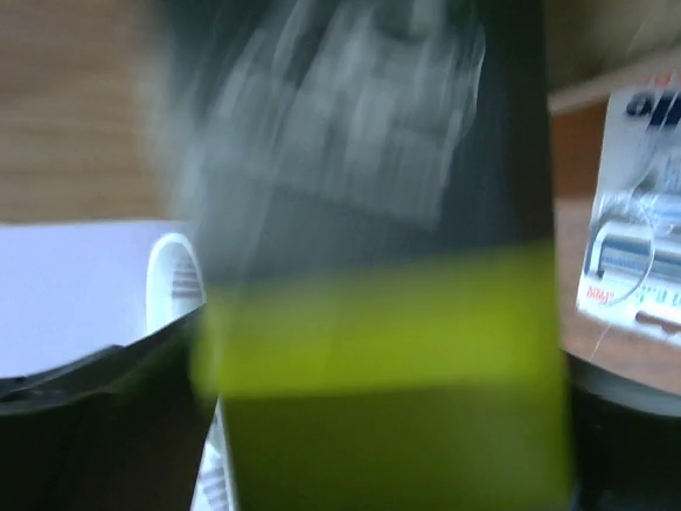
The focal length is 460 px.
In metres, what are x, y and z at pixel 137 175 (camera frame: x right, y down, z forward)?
(-0.109, -0.043, 0.246)

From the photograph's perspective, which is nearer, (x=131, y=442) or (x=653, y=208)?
(x=131, y=442)

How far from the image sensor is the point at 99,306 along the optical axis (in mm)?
683

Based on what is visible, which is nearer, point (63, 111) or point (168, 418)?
point (168, 418)

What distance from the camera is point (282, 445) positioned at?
81 mm

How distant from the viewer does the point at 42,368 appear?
0.641 m

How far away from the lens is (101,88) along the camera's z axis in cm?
23.8

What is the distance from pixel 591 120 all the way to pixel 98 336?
684 mm

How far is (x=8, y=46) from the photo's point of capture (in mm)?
215

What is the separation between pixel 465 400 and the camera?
7.6cm

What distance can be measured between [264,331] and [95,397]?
28mm

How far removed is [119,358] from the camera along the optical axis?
0.096 metres

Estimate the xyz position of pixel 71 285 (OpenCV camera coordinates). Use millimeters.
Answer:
(-387, 43, 662)

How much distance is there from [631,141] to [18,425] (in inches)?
11.67

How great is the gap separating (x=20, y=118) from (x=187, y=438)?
0.636ft

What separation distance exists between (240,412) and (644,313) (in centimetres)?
26.2

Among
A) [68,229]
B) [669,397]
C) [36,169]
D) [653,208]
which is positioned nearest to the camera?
[669,397]

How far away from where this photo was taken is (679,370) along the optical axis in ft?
0.866

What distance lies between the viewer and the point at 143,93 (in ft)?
0.817

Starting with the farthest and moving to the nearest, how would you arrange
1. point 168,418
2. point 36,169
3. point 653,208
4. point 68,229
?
point 68,229, point 653,208, point 36,169, point 168,418

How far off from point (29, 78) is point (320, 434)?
23.3 cm

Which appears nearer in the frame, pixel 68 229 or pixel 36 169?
pixel 36 169

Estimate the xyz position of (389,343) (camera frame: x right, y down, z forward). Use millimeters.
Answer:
(8, 15, 77)
